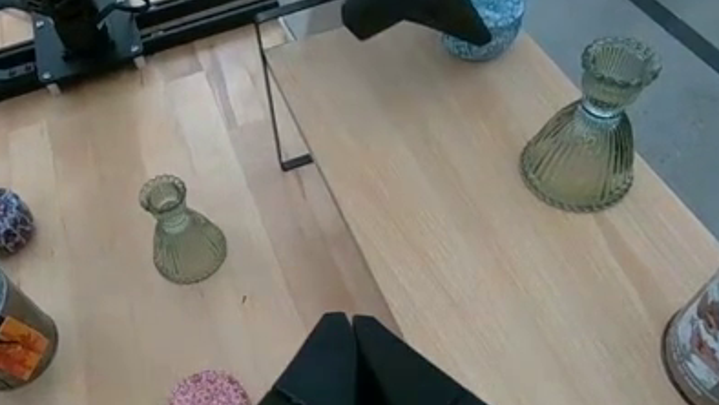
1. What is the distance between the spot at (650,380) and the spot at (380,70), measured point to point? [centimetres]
28.0 centimetres.
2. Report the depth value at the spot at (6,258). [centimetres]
54.1 centimetres.
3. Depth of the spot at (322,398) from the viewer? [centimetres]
7.1 centimetres.
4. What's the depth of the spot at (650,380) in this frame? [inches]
12.5 inches.
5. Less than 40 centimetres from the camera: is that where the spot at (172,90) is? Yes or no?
No.
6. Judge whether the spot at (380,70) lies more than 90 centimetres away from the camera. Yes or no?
No.
